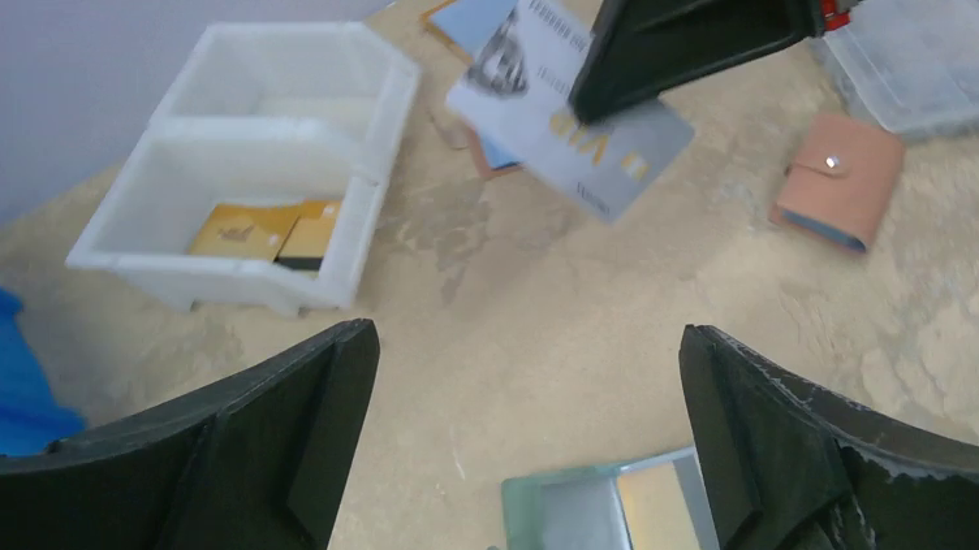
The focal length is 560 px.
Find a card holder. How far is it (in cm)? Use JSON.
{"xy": [849, 160], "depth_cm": 42.0}
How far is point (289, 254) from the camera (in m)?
0.445
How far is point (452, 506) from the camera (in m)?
0.350
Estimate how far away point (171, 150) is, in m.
0.434
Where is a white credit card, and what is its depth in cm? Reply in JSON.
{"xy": [599, 161], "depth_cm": 22.5}
